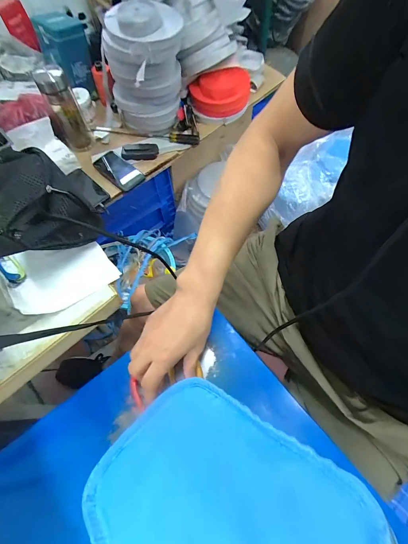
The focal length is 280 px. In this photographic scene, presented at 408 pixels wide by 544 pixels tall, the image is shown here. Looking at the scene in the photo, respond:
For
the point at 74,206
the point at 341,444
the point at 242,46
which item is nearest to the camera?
the point at 74,206

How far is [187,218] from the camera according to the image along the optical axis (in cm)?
108.4

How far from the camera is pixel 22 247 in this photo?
12.36 inches

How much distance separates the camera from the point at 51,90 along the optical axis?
0.717 metres

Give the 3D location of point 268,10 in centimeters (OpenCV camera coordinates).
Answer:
(26.0, -105.1, 111.9)

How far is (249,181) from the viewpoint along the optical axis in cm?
34.9

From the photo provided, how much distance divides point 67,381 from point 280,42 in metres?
1.617

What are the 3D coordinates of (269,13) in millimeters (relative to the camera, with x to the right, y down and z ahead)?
(265, -1051, 1131)

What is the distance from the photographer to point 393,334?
0.900 ft

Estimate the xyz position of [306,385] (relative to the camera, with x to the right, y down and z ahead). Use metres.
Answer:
(0.177, 0.196, 0.482)

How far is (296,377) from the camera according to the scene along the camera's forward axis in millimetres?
490

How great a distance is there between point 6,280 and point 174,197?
0.773 meters

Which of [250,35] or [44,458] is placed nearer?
[44,458]

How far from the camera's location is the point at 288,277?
444mm

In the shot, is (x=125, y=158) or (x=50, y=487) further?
(x=125, y=158)

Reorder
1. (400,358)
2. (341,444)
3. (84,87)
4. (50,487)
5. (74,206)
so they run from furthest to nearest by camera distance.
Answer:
(84,87) > (50,487) > (341,444) > (74,206) > (400,358)

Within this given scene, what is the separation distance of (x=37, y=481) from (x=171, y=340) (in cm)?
41.3

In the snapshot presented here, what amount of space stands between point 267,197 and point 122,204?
672 millimetres

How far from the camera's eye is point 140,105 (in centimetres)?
80.8

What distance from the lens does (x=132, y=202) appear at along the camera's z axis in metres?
0.938

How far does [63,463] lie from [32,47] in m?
1.158

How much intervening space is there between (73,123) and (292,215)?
75.1 centimetres
